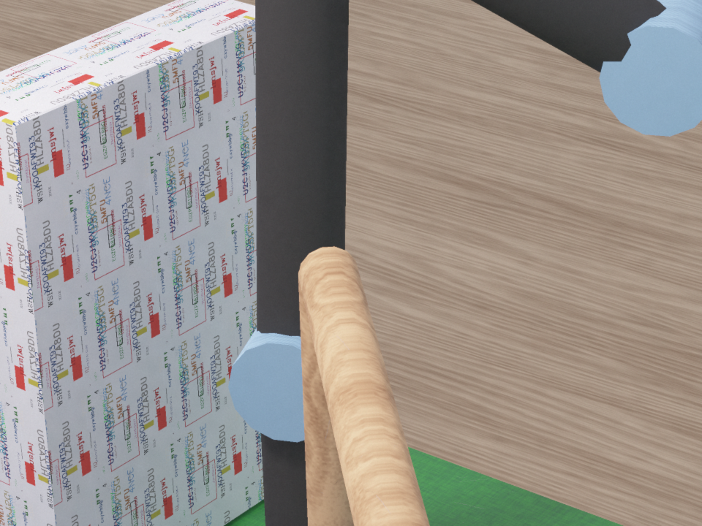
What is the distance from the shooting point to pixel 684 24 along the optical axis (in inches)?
40.43

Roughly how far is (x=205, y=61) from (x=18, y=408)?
0.207 metres

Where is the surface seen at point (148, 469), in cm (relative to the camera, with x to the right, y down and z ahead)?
(-11.2, 11.5, 121.2)

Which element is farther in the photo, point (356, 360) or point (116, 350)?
point (116, 350)

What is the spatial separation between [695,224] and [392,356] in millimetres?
561

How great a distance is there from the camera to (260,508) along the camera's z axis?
1.303m

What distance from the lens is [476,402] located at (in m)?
2.641

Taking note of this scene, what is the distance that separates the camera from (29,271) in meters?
1.095

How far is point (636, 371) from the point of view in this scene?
8.859 ft

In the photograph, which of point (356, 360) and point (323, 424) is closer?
point (356, 360)

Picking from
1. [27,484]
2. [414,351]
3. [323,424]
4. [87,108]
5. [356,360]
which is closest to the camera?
[356,360]

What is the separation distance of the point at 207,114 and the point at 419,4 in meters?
2.753

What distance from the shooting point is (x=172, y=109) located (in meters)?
1.146

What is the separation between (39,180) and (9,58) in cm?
266.8

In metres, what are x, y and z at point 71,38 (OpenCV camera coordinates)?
(-0.483, -0.388, 3.776)

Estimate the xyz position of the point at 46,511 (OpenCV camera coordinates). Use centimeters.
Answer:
(-16.2, 13.3, 116.5)

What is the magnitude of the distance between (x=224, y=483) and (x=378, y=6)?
2.675m

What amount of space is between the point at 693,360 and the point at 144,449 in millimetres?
1610

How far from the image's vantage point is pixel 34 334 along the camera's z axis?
1.112 m

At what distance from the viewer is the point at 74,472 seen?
116.4cm

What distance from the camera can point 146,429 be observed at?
47.30 inches

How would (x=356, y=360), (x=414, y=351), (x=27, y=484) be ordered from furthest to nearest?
1. (x=414, y=351)
2. (x=27, y=484)
3. (x=356, y=360)
